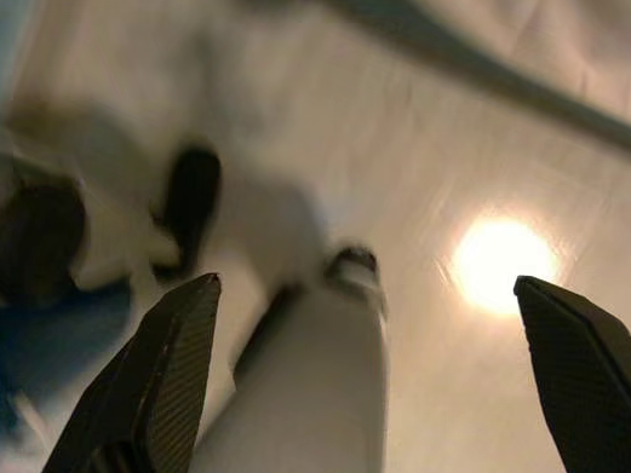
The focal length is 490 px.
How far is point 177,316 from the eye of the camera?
89 millimetres

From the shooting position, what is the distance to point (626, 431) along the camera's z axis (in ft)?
0.237

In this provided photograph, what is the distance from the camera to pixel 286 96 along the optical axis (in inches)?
25.35

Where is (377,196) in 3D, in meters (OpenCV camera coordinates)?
(0.081, -0.052, 0.636)

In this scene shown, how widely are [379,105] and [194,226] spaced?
295 mm

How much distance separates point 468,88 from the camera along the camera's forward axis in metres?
0.607

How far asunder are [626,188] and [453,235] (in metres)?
0.214

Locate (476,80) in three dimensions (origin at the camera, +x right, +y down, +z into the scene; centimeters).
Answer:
(20.1, -19.5, 60.2)

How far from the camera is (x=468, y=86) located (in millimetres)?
606

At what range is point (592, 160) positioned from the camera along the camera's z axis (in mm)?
590

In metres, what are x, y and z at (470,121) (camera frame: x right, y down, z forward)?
(0.196, -0.145, 0.610)

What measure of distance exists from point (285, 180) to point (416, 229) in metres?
0.184

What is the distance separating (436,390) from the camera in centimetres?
65.4

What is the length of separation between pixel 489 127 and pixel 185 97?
1.324 feet

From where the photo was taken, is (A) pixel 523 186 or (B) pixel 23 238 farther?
(A) pixel 523 186

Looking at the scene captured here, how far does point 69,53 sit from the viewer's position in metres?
0.669

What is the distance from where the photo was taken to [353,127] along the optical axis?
63.4 centimetres

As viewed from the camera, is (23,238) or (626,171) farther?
(626,171)

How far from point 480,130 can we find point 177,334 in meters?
0.593

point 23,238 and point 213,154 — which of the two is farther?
point 213,154

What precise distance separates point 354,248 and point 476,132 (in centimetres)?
21.3
